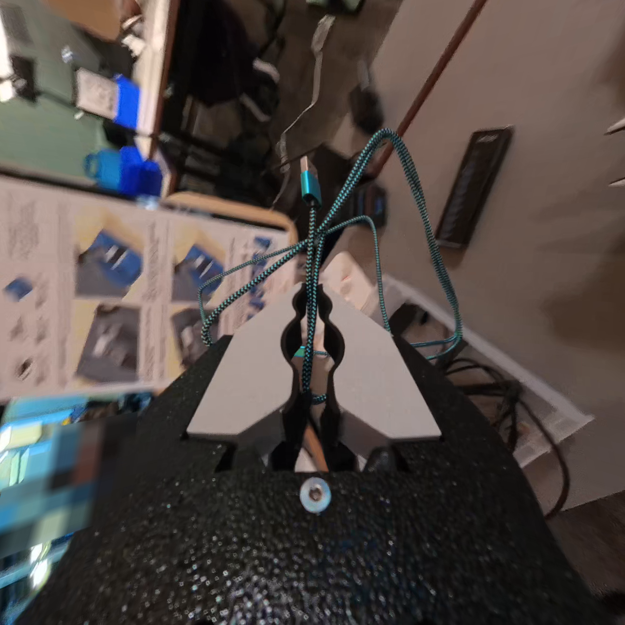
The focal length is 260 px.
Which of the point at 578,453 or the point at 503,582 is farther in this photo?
the point at 578,453

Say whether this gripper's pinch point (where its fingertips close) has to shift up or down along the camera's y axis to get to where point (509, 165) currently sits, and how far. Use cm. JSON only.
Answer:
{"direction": "up", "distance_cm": 20.0}

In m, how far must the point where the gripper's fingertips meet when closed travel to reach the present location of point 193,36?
1.64

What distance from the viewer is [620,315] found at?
307 mm

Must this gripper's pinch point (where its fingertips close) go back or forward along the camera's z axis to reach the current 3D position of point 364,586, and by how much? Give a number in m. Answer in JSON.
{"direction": "back", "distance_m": 0.113}

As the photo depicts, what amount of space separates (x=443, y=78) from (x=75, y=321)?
27.53 inches

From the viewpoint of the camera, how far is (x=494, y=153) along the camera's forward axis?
375 millimetres

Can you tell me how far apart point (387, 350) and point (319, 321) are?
56.4 centimetres

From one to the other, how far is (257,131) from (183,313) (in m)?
2.29

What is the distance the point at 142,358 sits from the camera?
0.42 metres

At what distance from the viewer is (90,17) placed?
982 millimetres

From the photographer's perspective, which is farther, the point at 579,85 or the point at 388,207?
the point at 388,207

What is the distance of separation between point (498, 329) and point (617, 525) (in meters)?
1.07

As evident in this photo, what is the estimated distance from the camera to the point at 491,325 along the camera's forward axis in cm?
40.1

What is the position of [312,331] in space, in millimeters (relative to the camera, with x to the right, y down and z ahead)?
(0, 10, 132)

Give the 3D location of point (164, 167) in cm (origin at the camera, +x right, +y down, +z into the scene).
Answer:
(-85.8, -83.9, 152.0)

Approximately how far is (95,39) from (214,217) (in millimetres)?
1997

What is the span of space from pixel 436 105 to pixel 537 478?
0.60m

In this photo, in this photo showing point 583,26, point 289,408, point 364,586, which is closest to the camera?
point 364,586

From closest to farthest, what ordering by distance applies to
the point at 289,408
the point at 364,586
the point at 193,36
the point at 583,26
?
1. the point at 364,586
2. the point at 289,408
3. the point at 583,26
4. the point at 193,36

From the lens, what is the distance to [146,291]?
1.333ft

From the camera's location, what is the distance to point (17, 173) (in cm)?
32.2

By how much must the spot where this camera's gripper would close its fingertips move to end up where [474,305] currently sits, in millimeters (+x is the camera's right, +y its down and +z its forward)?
(258, 5, 265)

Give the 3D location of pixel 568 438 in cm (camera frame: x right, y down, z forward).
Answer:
(33.2, 16.4, 34.0)

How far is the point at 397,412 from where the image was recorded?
0.227 feet

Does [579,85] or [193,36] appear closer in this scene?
[579,85]

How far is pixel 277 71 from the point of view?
1986 millimetres
